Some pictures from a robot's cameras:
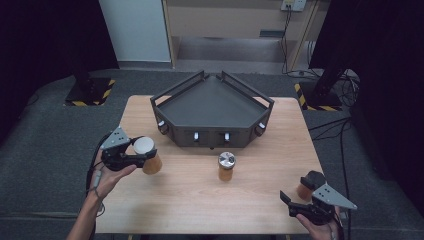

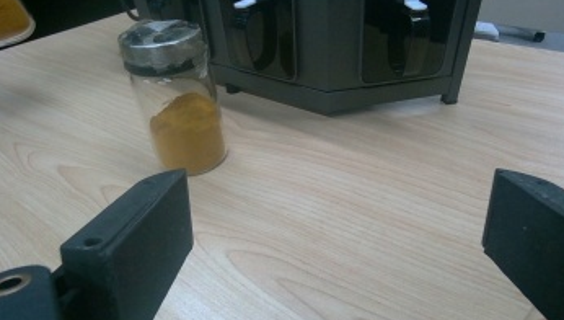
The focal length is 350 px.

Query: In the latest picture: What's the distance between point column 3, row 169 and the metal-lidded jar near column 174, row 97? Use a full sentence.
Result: Point column 3, row 169 and the metal-lidded jar near column 174, row 97 are 18.2 centimetres apart.
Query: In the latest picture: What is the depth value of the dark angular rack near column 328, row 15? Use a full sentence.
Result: The camera sees the dark angular rack near column 328, row 15 at a depth of 28.3 centimetres.
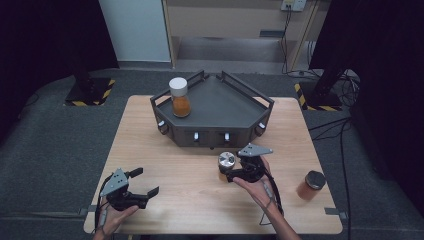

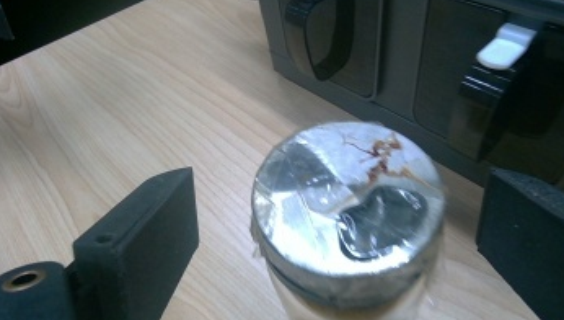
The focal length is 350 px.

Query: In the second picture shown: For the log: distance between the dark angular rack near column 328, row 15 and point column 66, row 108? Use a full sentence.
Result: The vector from the dark angular rack near column 328, row 15 to point column 66, row 108 has a length of 30.1 centimetres.
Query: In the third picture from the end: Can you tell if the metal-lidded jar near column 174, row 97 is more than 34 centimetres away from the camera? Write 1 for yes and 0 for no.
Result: 0
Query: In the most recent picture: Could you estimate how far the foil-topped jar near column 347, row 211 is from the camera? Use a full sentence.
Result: Seen from the camera, the foil-topped jar near column 347, row 211 lies at a depth of 9.7 centimetres.
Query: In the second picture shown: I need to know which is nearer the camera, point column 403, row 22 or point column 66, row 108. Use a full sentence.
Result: Between point column 403, row 22 and point column 66, row 108, the lens is nearest to point column 403, row 22.
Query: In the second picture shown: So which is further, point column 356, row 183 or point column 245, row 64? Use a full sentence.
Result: Looking at point column 356, row 183 and point column 245, row 64, the one further back is point column 245, row 64.
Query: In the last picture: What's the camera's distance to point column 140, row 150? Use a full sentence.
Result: Along the camera's viewing axis, point column 140, row 150 is 28.6 centimetres out.
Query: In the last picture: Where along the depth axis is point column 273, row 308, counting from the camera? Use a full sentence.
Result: From the lens, point column 273, row 308 is about 19.0 centimetres away.
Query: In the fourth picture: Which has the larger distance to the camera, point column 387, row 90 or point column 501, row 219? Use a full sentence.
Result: Of point column 387, row 90 and point column 501, row 219, the one sitting further away is point column 387, row 90.
